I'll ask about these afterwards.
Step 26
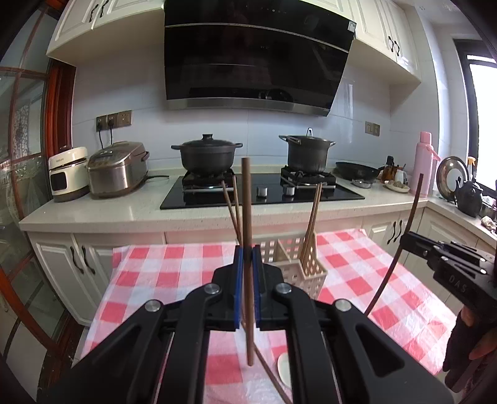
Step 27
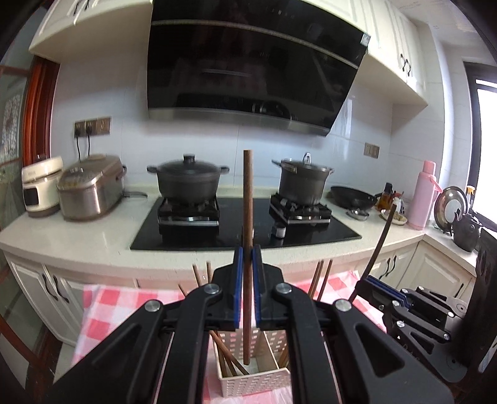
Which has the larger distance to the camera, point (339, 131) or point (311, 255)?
Between point (339, 131) and point (311, 255), the more distant from the lens is point (339, 131).
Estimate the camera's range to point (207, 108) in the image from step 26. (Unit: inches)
The distance from the camera to point (207, 108) in the image from step 26 is 37.4 in.
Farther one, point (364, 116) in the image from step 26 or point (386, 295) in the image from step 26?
Of point (364, 116) in the image from step 26 and point (386, 295) in the image from step 26, the one farther from the camera is point (364, 116) in the image from step 26.
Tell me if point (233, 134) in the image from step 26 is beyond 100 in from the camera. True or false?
False.
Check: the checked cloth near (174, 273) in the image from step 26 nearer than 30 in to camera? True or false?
True.
